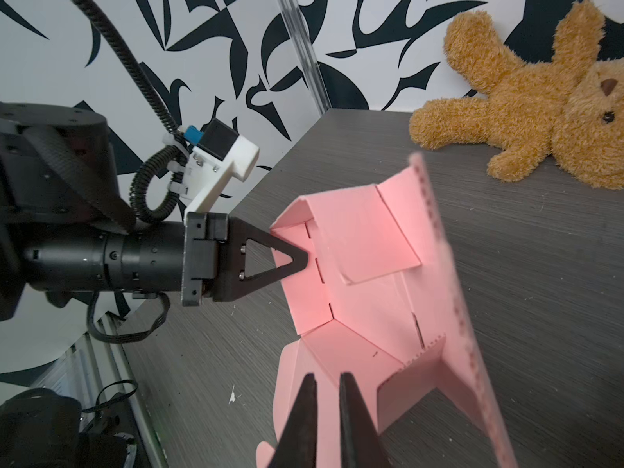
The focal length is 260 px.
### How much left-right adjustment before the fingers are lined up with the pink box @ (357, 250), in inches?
Right: 0.5in.

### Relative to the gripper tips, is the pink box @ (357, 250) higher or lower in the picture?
Higher.

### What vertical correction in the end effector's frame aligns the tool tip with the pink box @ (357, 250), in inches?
Up: 1.2in.

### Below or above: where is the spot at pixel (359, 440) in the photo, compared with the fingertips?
Below.

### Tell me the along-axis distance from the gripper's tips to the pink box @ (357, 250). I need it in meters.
0.037m.

